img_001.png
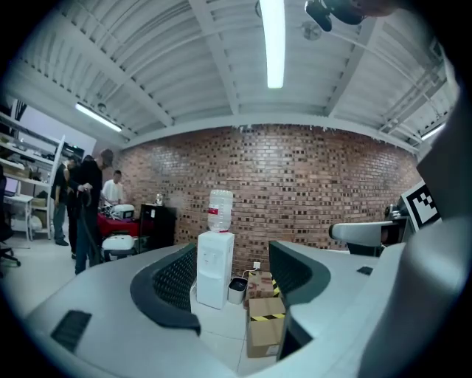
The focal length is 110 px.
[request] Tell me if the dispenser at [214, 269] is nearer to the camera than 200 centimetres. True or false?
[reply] true
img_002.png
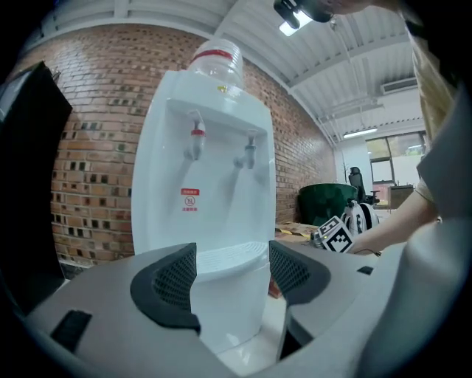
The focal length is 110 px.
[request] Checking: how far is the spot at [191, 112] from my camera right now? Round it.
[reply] 19 centimetres
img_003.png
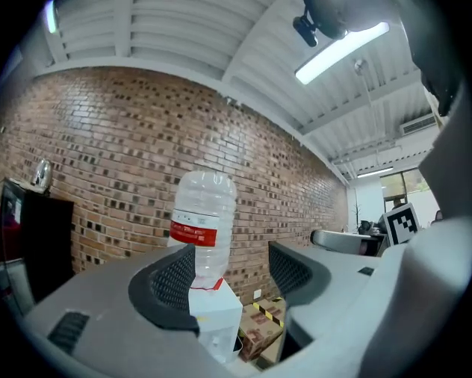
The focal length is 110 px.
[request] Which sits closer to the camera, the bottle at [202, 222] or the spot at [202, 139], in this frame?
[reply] the bottle at [202, 222]
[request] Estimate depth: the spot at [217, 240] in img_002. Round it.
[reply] 22 centimetres
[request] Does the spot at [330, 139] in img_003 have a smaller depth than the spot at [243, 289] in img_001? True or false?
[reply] false
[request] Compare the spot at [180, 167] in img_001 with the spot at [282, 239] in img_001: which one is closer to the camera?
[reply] the spot at [282, 239] in img_001
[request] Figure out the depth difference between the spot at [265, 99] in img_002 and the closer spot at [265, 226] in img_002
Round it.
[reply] 87 centimetres
